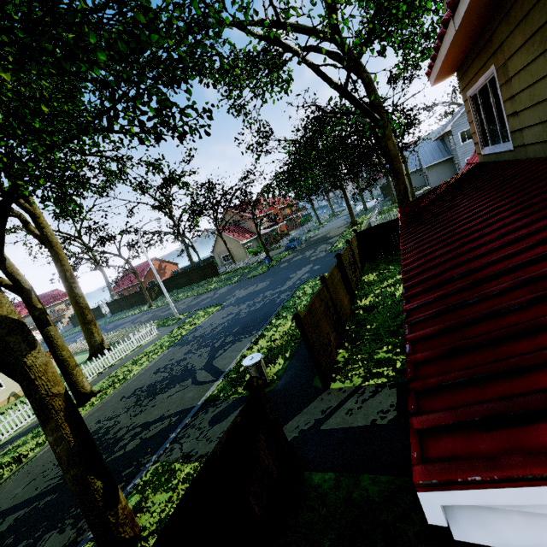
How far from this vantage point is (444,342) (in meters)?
1.62

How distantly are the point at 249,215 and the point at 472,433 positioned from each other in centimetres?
4660

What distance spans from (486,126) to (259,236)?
2899 cm

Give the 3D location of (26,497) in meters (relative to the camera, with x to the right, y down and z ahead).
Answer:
(-7.53, 6.80, 8.32)

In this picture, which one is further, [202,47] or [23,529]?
[23,529]

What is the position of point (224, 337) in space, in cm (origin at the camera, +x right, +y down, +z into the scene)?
(-268, 348, 1494)

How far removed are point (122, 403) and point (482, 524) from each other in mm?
14065

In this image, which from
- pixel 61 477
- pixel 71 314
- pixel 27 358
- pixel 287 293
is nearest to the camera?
pixel 27 358

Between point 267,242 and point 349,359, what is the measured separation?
4325cm

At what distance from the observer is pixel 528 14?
10.6ft

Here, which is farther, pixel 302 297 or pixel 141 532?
pixel 302 297

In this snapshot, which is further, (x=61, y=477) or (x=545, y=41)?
(x=61, y=477)

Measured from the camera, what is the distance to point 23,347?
191 inches

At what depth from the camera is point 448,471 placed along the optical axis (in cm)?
96

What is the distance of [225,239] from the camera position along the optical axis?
44.1 m

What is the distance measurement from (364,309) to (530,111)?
26.2 ft

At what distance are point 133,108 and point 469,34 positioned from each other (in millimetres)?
6036

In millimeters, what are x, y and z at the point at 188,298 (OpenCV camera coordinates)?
(-10455, 3100, 33625)

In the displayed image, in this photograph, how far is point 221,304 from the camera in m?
22.9

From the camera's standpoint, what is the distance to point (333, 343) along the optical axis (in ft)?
28.3

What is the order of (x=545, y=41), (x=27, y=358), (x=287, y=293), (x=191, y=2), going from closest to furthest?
(x=545, y=41)
(x=191, y=2)
(x=27, y=358)
(x=287, y=293)

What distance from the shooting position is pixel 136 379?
556 inches

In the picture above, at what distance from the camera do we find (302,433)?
20.4ft
